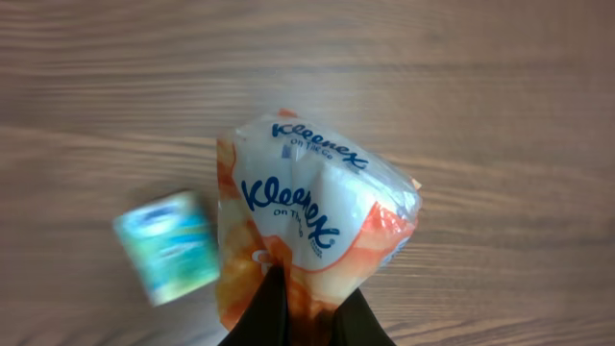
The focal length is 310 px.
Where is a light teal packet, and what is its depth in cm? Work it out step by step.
Position in the image: (163, 230)
Edges: (151, 203), (193, 289)
Apparent size = √((193 − 151)² + (289 − 203)²) = 96 px
True size ≈ 7.4 cm
Distance = focal length × true size / apparent size = 310 × 7.4 / 96 = 23.9 cm
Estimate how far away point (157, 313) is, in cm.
26.3
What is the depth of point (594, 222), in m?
0.35
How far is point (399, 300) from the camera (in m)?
0.30
